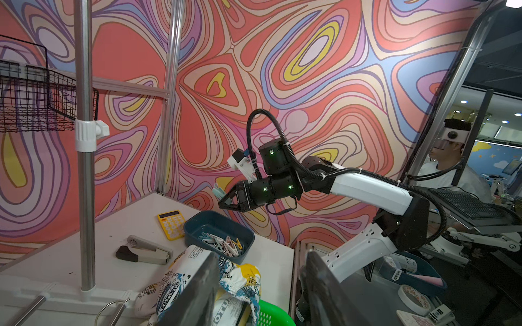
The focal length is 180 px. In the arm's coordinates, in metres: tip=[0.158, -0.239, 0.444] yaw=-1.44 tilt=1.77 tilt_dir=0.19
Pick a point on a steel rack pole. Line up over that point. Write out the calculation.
Steel rack pole: pixel (86, 197)
Spot straight below the gripper: below the image
Gap right in the image ≈ -0.301 m
Gap up in the image ≈ 0.233 m
Image right, in the arm's axes = (cos(yaw), sin(yaw)) = (cos(-1.44), sin(-1.44)) = (0.130, -0.991)
Image up, in the arm's axes = (-sin(yaw), cos(yaw)) = (0.991, 0.130)
Move = gap right × image right + gap up × image up = -0.301 × (0.130, -0.991) + 0.233 × (0.991, 0.130) = (0.192, 0.329) m
Goal = tip + move = (0.158, -0.239) + (0.192, 0.329) = (0.350, 0.090) m
Distance to move = √(0.192² + 0.329²) = 0.381 m
Lined up before moving (within 0.02 m)? 0.381 ≥ 0.02, so no
